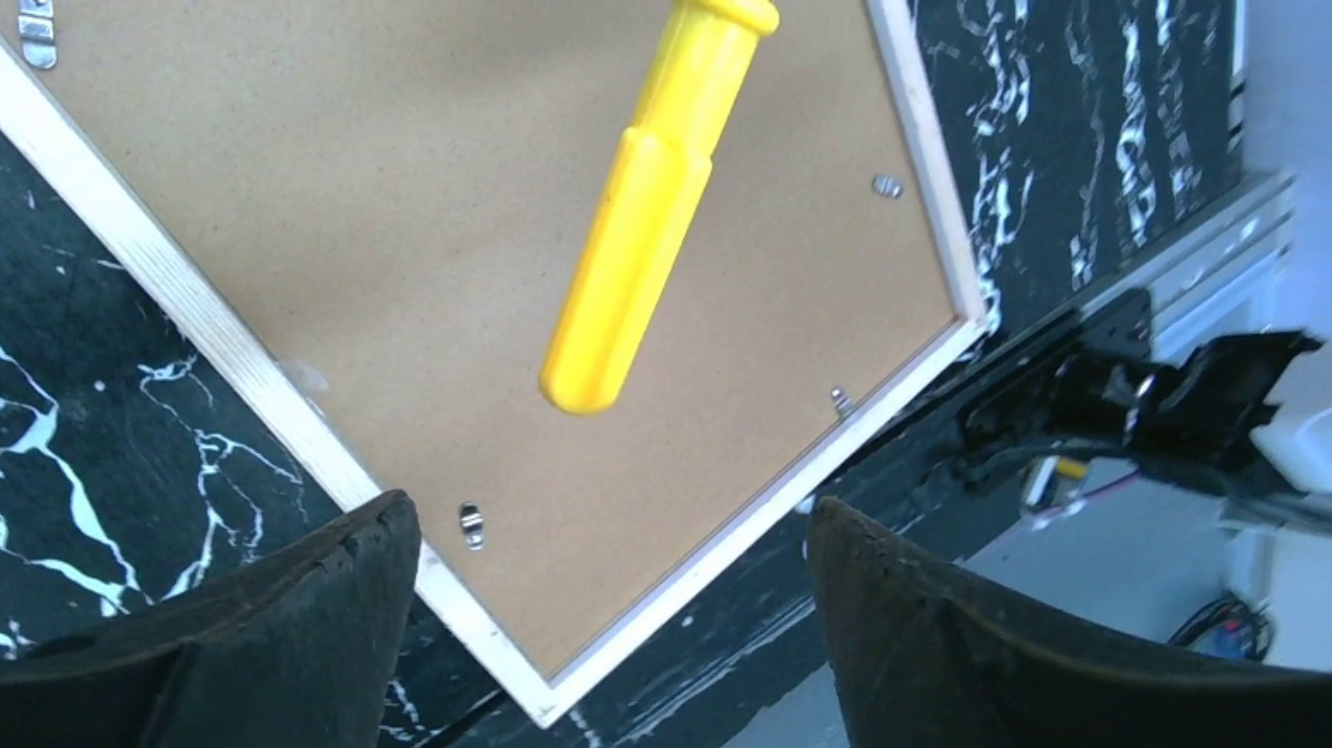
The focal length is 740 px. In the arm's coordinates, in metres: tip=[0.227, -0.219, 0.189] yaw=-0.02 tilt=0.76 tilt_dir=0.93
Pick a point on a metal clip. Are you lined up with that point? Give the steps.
Metal clip: at (43, 38)
Going straight down, the gripper lands at: (411, 361)
Offset right in the image: about -0.098 m
Offset up in the image: about 0.105 m
Image right, in the arm's axes = (cos(yaw), sin(yaw)) = (cos(-0.02), sin(-0.02)) = (1.000, -0.020)
Image up, in the arm's axes = (-sin(yaw), cos(yaw)) = (0.020, 1.000)
Move = offset right * image right + offset up * image up = -0.098 * (1.000, -0.020) + 0.105 * (0.020, 1.000) = (-0.096, 0.107) m
Goal = tip + move = (0.227, -0.219) + (-0.096, 0.107) = (0.131, -0.112) m
Length of the move = sqrt((-0.096)^2 + 0.107^2) = 0.144 m
Lined up (within 0.02 m)? 0.144 >= 0.02, so no
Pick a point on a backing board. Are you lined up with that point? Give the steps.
Backing board: at (360, 146)
Going straight down, the gripper lands at: (411, 361)
Offset right in the image: about -0.013 m
Offset up in the image: about 0.079 m
Image right, in the arm's axes = (cos(yaw), sin(yaw)) = (cos(-0.02), sin(-0.02)) = (1.000, -0.020)
Image up, in the arm's axes = (-sin(yaw), cos(yaw)) = (0.020, 1.000)
Move = offset right * image right + offset up * image up = -0.013 * (1.000, -0.020) + 0.079 * (0.020, 1.000) = (-0.011, 0.079) m
Goal = tip + move = (0.227, -0.219) + (-0.011, 0.079) = (0.216, -0.140) m
Length of the move = sqrt((-0.011)^2 + 0.079^2) = 0.080 m
Lined up (within 0.02 m)? 0.080 >= 0.02, so no
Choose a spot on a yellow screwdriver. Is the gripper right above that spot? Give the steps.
Yellow screwdriver: at (658, 178)
Going straight down, the gripper lands at: (411, 361)
Offset right in the image: about 0.004 m
Offset up in the image: about 0.063 m
Image right, in the arm's axes = (cos(yaw), sin(yaw)) = (cos(-0.02), sin(-0.02)) = (1.000, -0.020)
Image up, in the arm's axes = (-sin(yaw), cos(yaw)) = (0.020, 1.000)
Move = offset right * image right + offset up * image up = 0.004 * (1.000, -0.020) + 0.063 * (0.020, 1.000) = (0.005, 0.063) m
Goal = tip + move = (0.227, -0.219) + (0.005, 0.063) = (0.232, -0.156) m
Length of the move = sqrt(0.005^2 + 0.063^2) = 0.063 m
Lined up (within 0.02 m)? 0.063 >= 0.02, so no
